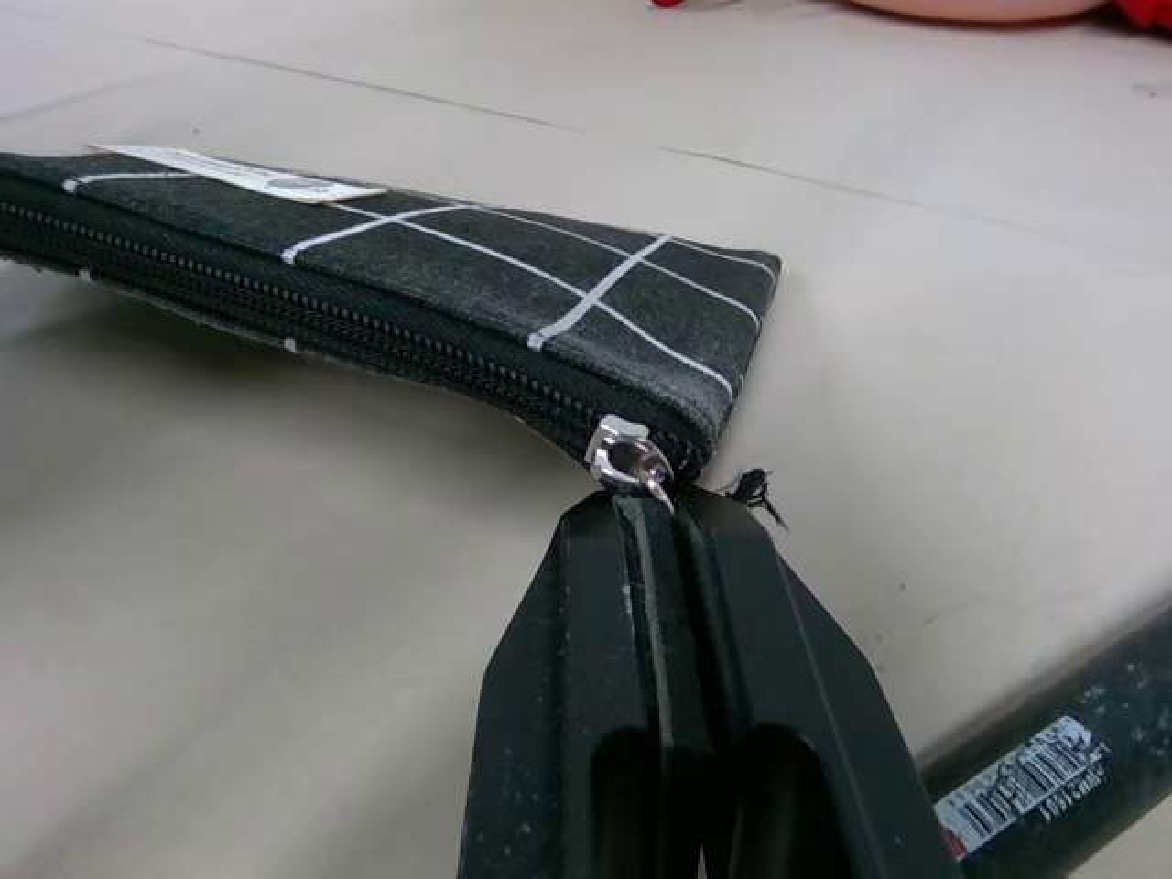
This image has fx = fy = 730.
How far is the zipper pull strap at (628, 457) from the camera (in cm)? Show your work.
Real size ≈ 1.1 cm
Opposite edges: (589, 441), (673, 475)
Size in pixels = √((673 - 589)² + (475 - 441)²) = 91 px
Distance = focal length · real size / size in pixels = 730 · 1.1 / 91 = 8.8 cm
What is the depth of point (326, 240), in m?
0.121
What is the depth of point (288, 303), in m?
0.115
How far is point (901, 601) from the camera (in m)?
0.127
